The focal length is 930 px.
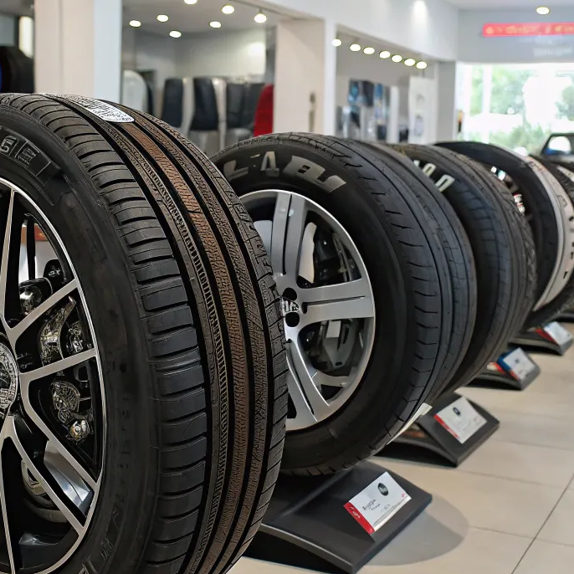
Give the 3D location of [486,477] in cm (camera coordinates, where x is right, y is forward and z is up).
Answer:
(74, 351, -71)

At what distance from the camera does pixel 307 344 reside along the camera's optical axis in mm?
2943

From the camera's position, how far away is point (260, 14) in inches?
493

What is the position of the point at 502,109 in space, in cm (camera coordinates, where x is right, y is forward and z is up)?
(541, 2381, 447)

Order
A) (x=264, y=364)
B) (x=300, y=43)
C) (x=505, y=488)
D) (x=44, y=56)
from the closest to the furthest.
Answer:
1. (x=264, y=364)
2. (x=505, y=488)
3. (x=44, y=56)
4. (x=300, y=43)

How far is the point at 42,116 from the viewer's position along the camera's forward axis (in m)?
1.55

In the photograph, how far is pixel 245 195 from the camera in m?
2.88

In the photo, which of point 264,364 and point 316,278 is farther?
point 316,278

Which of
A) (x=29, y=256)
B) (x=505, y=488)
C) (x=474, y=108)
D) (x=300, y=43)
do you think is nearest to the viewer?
(x=29, y=256)

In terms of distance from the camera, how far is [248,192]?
9.42 feet

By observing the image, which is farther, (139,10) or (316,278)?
(139,10)

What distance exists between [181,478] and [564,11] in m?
20.8

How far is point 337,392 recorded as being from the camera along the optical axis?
3011mm

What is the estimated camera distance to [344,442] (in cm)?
269

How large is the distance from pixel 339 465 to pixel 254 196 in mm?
850

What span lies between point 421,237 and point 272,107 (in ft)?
36.2

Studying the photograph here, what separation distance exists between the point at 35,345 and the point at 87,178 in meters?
0.37

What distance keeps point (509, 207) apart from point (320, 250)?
1064 millimetres

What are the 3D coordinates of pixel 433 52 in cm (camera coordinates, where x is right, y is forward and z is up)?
(296, 1915, 476)

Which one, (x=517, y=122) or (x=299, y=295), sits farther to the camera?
(x=517, y=122)

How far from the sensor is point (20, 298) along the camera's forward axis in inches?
69.8

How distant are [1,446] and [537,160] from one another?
488cm

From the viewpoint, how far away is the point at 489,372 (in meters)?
5.08
